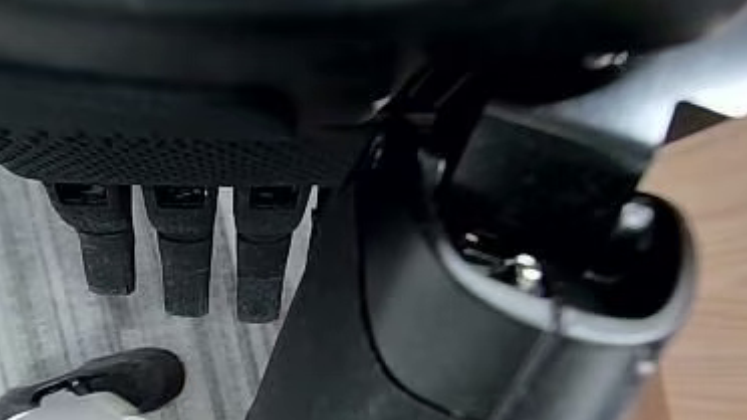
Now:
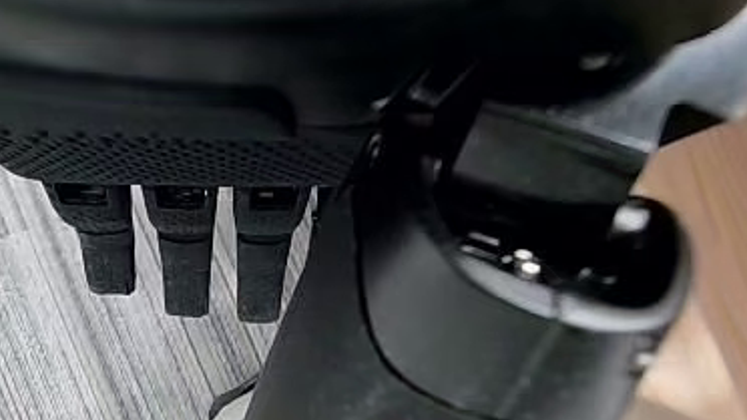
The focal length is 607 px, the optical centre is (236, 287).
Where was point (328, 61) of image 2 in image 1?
on the gripper
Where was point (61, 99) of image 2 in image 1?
on the gripper
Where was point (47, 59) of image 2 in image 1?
on the gripper
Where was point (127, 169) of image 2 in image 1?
on the gripper
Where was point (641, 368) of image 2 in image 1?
on the gripper
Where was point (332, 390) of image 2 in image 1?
on the gripper
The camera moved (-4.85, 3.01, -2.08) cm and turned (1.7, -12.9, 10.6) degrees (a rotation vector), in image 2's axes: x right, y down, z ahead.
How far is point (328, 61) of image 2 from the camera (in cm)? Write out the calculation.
Match in image 1: it moves with the camera, so can't triangulate
Estimated depth ≈ 5.7 cm
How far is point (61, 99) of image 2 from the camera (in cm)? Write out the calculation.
Match in image 1: it moves with the camera, so can't triangulate
Estimated depth ≈ 6.5 cm
